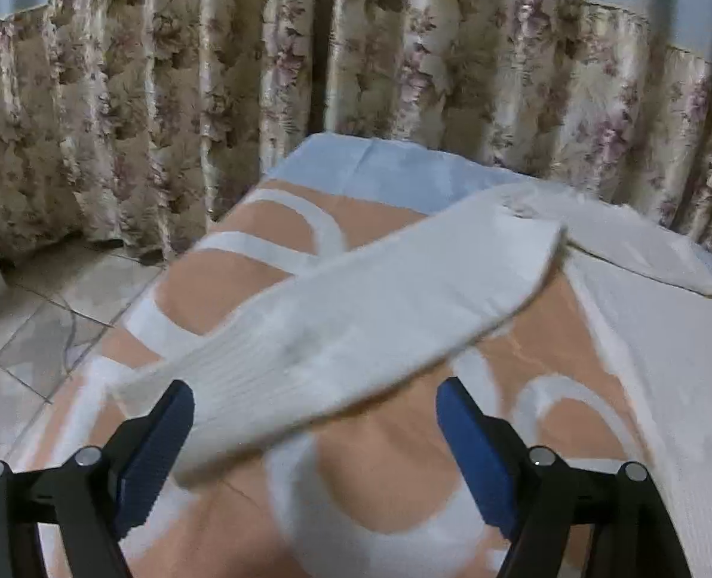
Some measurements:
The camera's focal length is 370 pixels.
<question>Estimate the distance that separates the spot at (123, 195) and the spot at (195, 453). [centimeters]</question>
<answer>Approx. 108.3 centimeters</answer>
<question>depth of the spot at (195, 453)
[centimeters]</question>
<answer>Approx. 13.5 centimeters</answer>
<question>The spot at (170, 571) is less than 4 centimeters from camera, true? (yes/no)</question>
<answer>No</answer>
<question>What distance is there between the spot at (333, 40) and the spot at (170, 571)? [centimeters]</question>
<answer>Approx. 77.6 centimeters</answer>
<question>distance from camera to the spot at (63, 115)? [centimeters]</question>
<answer>Approx. 78.7 centimeters</answer>
<question>Between the spot at (273, 86) and the spot at (63, 115), how far is it? [centimeters]</question>
<answer>Approx. 77.2 centimeters</answer>
